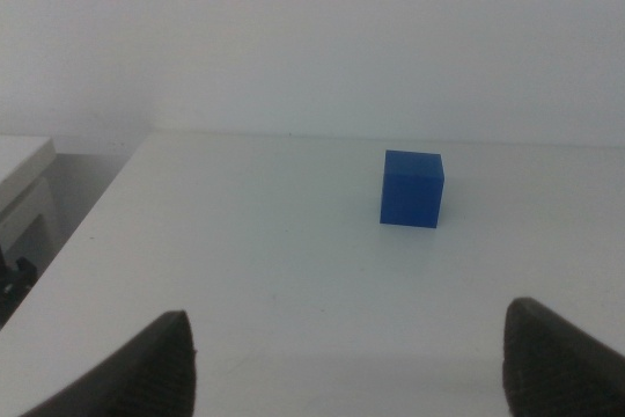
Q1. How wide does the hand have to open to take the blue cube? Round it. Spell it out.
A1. five centimetres

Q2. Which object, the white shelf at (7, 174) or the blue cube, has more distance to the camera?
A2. the white shelf

